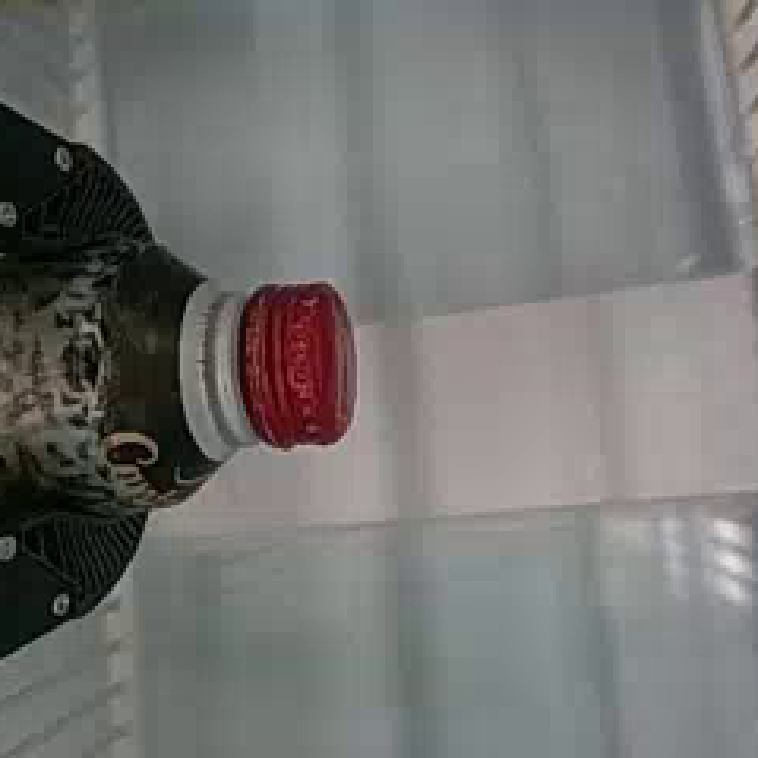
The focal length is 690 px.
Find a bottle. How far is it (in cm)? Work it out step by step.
Position in the image: (55, 383)
Edge pixels: (77, 254), (77, 506)
Span in pixels = 506 - 254 = 252 px
Physical span ≈ 5.7 cm
Distance = focal length × physical span / span in pixels = 690 × 5.7 / 252 = 15.6 cm
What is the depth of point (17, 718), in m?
0.241
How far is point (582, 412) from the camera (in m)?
0.274
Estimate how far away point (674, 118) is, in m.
0.286
